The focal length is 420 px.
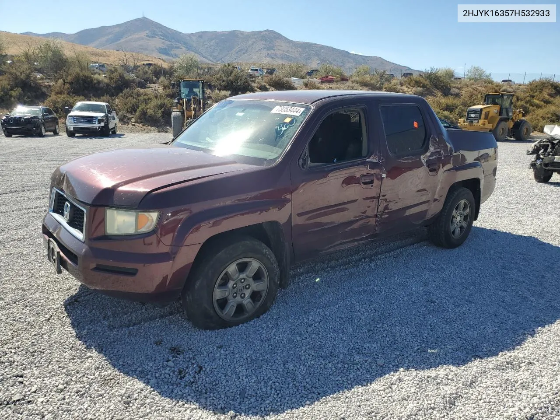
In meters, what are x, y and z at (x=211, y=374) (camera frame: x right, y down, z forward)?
(-0.46, 1.10, 2.79)

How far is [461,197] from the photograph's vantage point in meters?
5.15

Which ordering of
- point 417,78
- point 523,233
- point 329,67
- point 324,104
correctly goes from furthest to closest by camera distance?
1. point 329,67
2. point 417,78
3. point 523,233
4. point 324,104

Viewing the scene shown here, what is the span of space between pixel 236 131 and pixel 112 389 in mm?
2375

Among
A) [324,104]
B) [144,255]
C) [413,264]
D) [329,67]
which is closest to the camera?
[144,255]

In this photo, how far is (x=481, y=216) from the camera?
22.7 feet

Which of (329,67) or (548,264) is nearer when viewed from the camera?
(548,264)

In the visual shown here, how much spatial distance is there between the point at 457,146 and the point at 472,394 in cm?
319

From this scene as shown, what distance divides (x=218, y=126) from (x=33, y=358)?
252 cm

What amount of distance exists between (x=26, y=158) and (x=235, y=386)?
12.1 m

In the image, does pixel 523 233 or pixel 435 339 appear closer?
pixel 435 339

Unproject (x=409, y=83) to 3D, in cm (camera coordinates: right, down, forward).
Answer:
(1205, -1177, 3862)

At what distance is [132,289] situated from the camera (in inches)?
114

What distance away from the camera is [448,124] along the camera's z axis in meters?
12.4

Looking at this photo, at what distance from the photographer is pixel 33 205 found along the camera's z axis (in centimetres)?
678

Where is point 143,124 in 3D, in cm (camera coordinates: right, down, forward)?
(-813, -511, 2472)

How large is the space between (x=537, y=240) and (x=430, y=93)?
113 ft

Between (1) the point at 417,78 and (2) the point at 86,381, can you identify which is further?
(1) the point at 417,78

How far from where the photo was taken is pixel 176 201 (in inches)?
112

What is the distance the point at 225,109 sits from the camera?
441 centimetres

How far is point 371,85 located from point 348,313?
3834cm

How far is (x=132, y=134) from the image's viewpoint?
21.5m

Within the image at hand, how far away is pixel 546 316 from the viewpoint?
147 inches
